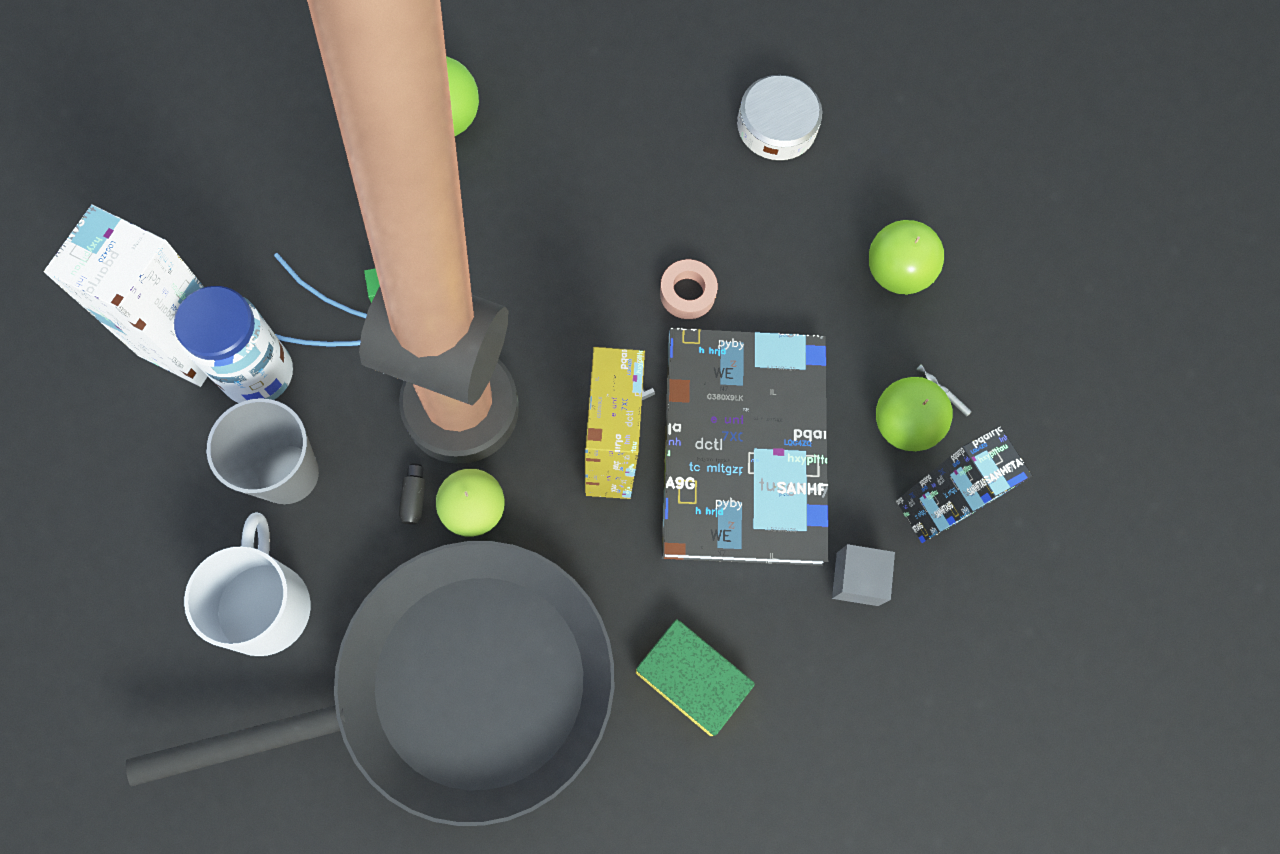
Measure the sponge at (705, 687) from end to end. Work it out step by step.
Actual size ≈ 9.0 cm
Edge pixels: (655, 645), (734, 711)
Apparent size = sqrt((734 - 655)^2 + (711 - 645)^2) = 103 px
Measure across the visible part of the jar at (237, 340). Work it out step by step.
Actual size ≈ 6.7 cm
Edge pixels: (205, 373), (261, 317)
Apparent size = sqrt((261 - 205)^2 + (373 - 317)^2) = 79 px
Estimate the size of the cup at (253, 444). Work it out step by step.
Actual size ≈ 9.3 cm
Edge pixels: (211, 431), (317, 465)
Apparent size = sqrt((317 - 211)^2 + (465 - 431)^2) = 111 px
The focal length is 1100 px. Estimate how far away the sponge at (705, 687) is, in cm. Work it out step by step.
Depth = focal length * actual size / apparent size = 1100 * 9.0 / 103 = 96.1 cm
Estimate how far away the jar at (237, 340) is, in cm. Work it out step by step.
Depth = focal length * actual size / apparent size = 1100 * 6.7 / 79 = 93.3 cm
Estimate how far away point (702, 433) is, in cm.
104.4
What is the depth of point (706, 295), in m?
1.089
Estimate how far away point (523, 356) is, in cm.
108.3
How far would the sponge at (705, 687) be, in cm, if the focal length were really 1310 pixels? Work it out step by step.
Depth = focal length * actual size / apparent size = 1310 * 9.0 / 103 = 114.5 cm
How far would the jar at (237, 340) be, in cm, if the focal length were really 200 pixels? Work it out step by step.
Depth = focal length * actual size / apparent size = 200 * 6.7 / 79 = 17.0 cm
